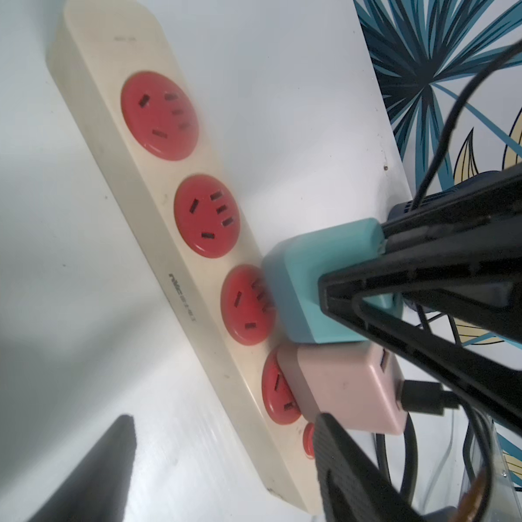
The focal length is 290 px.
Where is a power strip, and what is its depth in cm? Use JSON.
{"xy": [115, 71], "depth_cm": 11.9}
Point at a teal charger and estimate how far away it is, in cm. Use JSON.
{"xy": [312, 254], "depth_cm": 11.3}
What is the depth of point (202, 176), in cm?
13.6
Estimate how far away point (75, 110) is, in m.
0.13
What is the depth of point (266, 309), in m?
0.15
